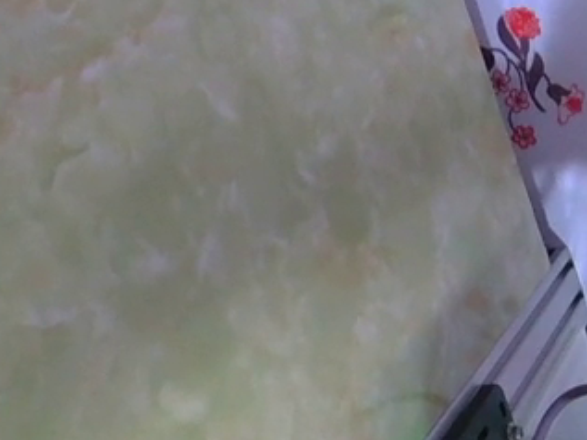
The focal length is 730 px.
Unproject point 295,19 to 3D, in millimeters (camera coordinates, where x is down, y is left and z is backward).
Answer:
(-109, 0, -402)

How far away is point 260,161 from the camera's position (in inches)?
13.89

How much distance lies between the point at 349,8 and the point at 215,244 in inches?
7.97

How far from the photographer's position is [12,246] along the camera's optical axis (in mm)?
238

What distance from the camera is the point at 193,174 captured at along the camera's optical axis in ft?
1.03

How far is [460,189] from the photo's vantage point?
1.711 feet

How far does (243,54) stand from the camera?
360 mm

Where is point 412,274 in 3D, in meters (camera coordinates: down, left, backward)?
(0.033, -0.070, -0.446)

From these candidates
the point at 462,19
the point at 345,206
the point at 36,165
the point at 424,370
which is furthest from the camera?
the point at 462,19

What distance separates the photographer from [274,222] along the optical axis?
0.35 metres

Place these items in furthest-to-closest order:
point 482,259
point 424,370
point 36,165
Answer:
1. point 482,259
2. point 424,370
3. point 36,165

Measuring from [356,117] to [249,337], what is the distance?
0.542 ft

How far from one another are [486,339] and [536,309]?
0.316ft

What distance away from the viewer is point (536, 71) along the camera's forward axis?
2.076 feet

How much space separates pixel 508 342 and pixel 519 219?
111 mm

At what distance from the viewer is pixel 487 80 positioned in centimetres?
59.9

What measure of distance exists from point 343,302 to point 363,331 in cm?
2.3

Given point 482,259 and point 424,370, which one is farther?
point 482,259

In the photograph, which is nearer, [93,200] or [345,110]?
[93,200]

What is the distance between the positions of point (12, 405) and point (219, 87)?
176 mm

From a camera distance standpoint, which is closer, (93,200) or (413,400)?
(93,200)

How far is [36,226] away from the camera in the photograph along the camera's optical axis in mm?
247

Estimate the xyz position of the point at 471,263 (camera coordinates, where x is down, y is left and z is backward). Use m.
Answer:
(0.030, -0.120, -0.512)
